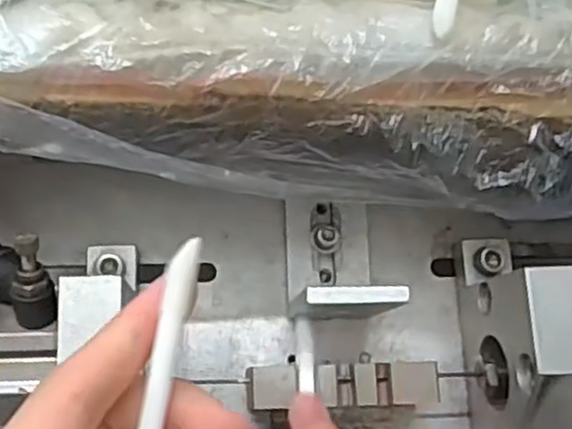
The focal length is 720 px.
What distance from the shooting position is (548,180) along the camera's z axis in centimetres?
23.8

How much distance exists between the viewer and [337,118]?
224 millimetres

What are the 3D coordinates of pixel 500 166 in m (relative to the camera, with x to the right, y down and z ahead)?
(0.070, -0.016, 0.239)

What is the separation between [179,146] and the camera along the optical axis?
0.233 meters

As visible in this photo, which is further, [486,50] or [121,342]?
[486,50]

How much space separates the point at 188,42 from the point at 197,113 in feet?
0.071

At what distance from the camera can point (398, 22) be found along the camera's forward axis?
0.763 ft

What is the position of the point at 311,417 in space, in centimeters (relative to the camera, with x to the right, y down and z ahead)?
(0.9, 7.1, 25.4)

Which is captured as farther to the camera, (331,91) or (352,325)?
(352,325)

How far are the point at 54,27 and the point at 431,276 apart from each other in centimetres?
18.7

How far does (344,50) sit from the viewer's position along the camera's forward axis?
0.733 feet

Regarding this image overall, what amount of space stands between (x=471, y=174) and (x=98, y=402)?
5.44 inches

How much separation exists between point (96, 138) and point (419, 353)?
0.547 ft

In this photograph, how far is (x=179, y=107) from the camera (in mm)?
221

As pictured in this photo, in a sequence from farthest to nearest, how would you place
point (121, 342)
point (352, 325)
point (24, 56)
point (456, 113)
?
point (352, 325)
point (456, 113)
point (24, 56)
point (121, 342)

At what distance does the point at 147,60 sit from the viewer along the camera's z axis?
21.8 cm

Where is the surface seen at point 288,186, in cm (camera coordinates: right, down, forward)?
(0.1, -1.0, 24.6)

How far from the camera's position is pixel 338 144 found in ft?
0.750

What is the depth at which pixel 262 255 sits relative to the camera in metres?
0.308

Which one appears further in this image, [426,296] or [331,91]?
[426,296]

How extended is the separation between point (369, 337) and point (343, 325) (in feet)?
0.039

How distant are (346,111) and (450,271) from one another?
12.2 centimetres

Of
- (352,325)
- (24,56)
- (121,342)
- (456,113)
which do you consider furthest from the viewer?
(352,325)
